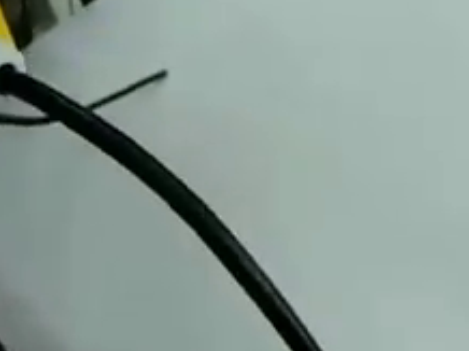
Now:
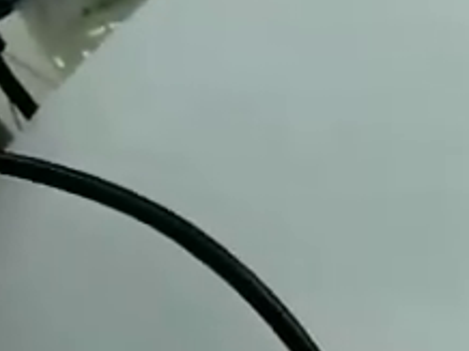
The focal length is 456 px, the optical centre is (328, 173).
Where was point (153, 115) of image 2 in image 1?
[219, 40]
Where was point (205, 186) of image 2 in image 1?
[259, 130]
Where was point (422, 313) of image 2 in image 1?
[449, 328]
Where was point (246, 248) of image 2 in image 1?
[289, 208]
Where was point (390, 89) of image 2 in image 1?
[468, 94]
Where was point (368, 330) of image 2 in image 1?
[394, 329]
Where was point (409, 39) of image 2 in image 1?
out of view
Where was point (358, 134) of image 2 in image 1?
[427, 129]
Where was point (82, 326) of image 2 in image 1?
[94, 235]
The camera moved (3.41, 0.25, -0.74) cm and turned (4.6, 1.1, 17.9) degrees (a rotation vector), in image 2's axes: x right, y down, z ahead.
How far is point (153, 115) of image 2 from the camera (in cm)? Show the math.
Same point in image 1: (219, 40)
Lens distortion: too large to triangulate
Estimated depth ≈ 44.7 cm
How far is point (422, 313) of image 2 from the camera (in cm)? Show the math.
Same point in image 1: (449, 328)
Lens distortion: too large to triangulate
Estimated depth ≈ 22.0 cm
